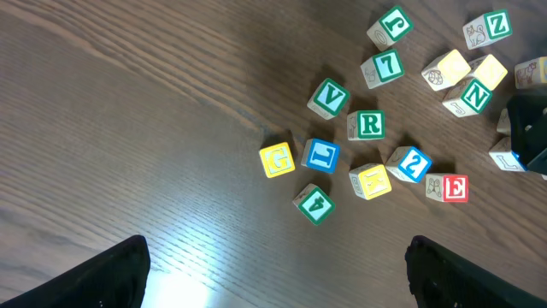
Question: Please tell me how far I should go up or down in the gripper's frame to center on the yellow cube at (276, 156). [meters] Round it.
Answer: down: 0.05 meters

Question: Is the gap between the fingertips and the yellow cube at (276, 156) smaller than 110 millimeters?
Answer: no

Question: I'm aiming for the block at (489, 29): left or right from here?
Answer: right

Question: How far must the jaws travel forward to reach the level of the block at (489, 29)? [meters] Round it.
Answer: 0.26 meters

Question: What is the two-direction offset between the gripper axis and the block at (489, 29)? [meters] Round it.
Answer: right: 0.24 meters and up: 0.06 meters

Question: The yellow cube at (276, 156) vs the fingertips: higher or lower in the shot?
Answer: higher

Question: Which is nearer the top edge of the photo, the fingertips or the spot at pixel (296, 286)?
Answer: the fingertips

